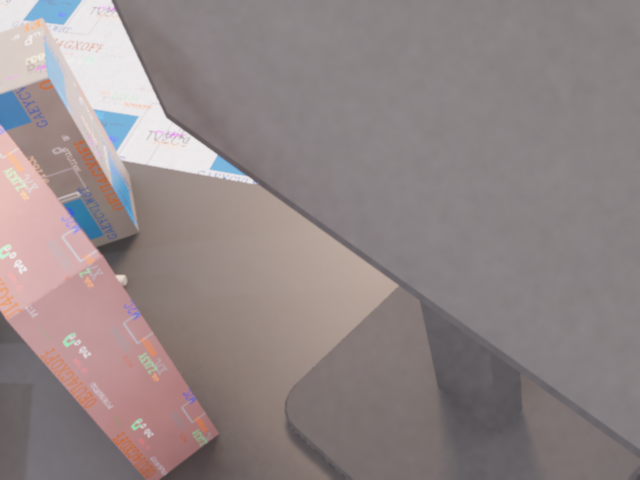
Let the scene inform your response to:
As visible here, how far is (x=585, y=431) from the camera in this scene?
616 millimetres

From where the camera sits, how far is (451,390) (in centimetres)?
63.8

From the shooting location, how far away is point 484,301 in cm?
47.1

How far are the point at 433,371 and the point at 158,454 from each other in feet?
0.665

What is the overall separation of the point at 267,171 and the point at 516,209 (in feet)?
0.771

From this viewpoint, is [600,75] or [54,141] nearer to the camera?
[600,75]

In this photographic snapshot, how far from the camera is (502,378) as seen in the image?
0.577 metres

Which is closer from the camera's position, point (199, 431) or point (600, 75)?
point (600, 75)

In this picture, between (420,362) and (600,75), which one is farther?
(420,362)

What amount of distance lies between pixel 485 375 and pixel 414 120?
22.6 cm

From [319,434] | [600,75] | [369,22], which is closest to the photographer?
[600,75]

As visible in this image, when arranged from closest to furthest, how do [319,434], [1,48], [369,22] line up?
[369,22] < [319,434] < [1,48]

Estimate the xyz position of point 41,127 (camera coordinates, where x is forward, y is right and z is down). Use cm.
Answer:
(70.1, -21.0, -8.5)

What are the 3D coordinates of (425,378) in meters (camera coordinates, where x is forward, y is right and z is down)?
(0.663, 0.075, 0.099)

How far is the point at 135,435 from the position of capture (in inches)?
24.36

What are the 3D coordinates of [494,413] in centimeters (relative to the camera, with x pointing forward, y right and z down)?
(60.4, 11.4, 11.3)

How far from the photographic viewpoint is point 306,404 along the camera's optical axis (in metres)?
0.669

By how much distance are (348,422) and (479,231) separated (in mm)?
271

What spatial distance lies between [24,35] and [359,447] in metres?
0.396

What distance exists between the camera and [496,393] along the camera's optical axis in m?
0.583

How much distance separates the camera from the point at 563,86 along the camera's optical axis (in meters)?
0.307

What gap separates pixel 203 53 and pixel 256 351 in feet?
0.877

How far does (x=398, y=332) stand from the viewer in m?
0.690
